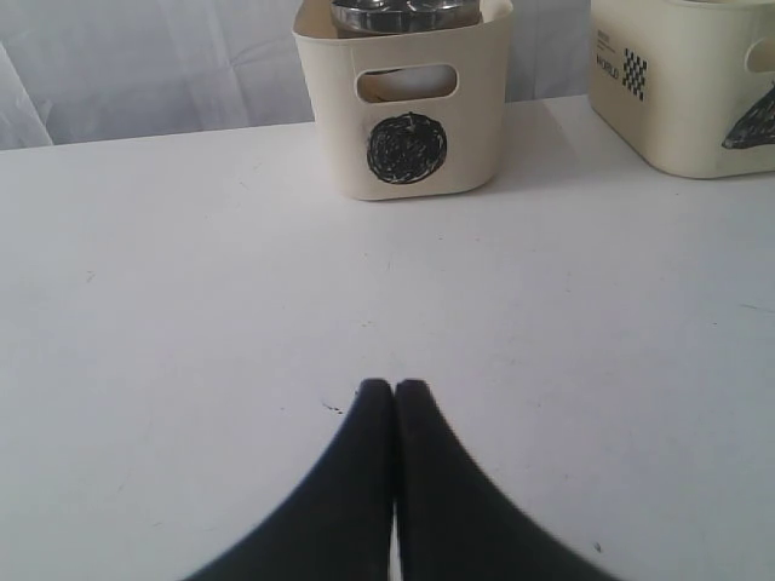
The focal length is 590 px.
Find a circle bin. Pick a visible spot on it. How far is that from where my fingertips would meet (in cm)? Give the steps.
Where the fingertips would meet: pixel (393, 422), depth ≈ 12.0 cm
Circle bin: pixel (396, 142), depth ≈ 48.7 cm
Ahead = object depth − fingertip depth = 48.7 − 12.0 = 36.7 cm
Right of the fingertips ≈ 0.7 cm
Down from the fingertips ≈ -13.1 cm
Straight-line distance = √(ahead² + right² + down²) = √(36.7² + 0.7² + (-13.1)²) = 39.0 cm
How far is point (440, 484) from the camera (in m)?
0.079
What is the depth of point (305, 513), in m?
0.072
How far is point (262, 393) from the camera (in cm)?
34.8
